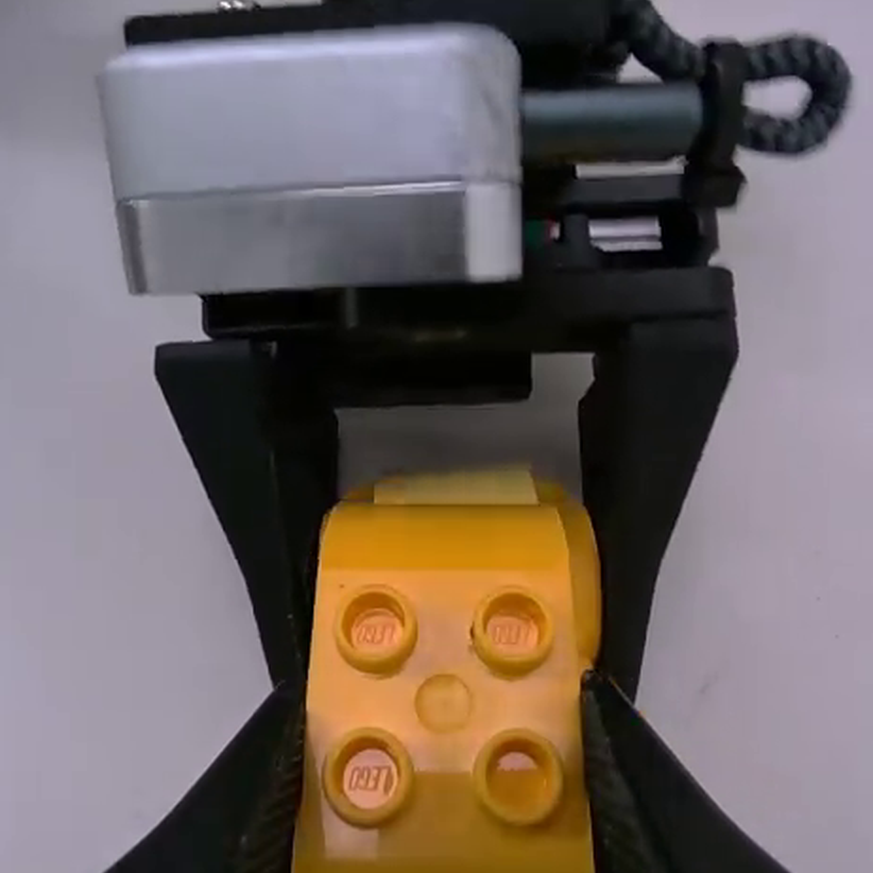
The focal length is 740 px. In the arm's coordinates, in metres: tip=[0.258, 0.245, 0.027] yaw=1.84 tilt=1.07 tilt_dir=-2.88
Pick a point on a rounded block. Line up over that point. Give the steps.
Rounded block: at (448, 700)
Going straight down, the gripper lands at: (442, 719)
Error right in the image ≈ 0.001 m
Error up in the image ≈ -0.001 m
Image right, in the arm's axes = (cos(yaw), sin(yaw)) = (cos(1.84), sin(1.84)) = (-0.266, 0.964)
Image up, in the arm's axes = (-sin(yaw), cos(yaw)) = (-0.964, -0.266)
Move = error right × image right + error up × image up = 0.001 × (-0.266, 0.964) + (-0.001) × (-0.964, -0.266) = (0.001, 0.001) m
New position = tip + move = (0.258, 0.245) + (0.001, 0.001) = (0.259, 0.246) m
Length of the move = √(0.001² + 0.001²) = 0.001 m
Lined up before moving (within 0.02 m)? 0.001 < 0.02, so yes
